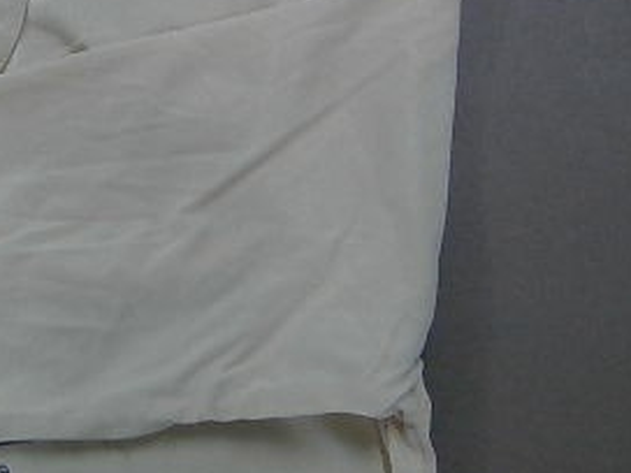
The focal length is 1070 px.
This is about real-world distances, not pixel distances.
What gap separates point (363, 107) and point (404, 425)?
4.26 inches

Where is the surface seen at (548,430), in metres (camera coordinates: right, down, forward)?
(0.074, 0.061, 0.367)

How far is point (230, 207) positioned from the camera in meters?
0.378

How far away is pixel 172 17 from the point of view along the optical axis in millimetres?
397

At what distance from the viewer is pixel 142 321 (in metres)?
0.372

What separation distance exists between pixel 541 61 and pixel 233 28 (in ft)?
0.362

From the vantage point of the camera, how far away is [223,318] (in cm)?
37.0

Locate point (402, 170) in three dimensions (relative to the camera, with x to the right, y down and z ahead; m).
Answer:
(0.029, -0.023, 0.375)

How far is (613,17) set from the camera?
39.4 centimetres

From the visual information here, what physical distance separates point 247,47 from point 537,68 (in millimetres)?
103

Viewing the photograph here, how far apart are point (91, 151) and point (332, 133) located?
0.089 meters

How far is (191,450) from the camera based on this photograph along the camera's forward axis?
36.4 centimetres

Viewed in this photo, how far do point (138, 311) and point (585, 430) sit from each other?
0.494 ft

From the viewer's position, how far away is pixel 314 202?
376 millimetres

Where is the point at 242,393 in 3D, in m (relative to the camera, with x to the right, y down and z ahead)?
(-0.024, 0.051, 0.360)

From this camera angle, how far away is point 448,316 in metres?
0.375

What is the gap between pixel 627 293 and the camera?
375 millimetres

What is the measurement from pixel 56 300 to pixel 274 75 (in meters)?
0.112
